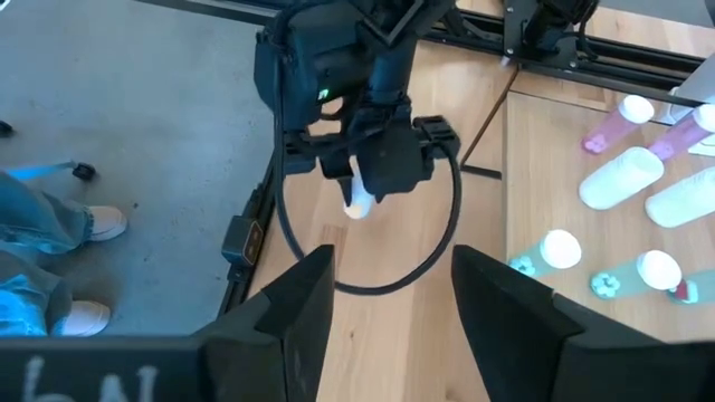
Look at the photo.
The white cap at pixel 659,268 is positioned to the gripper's right.
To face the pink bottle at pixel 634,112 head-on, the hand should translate two hundred thirty millimetres to the right and eighteen millimetres up.
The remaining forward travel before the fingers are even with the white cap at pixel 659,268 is one hundred twenty-five millimetres.
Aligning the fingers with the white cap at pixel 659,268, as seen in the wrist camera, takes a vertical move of seventy-eight millimetres down.
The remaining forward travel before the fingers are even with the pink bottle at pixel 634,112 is two hundred twenty-five millimetres.
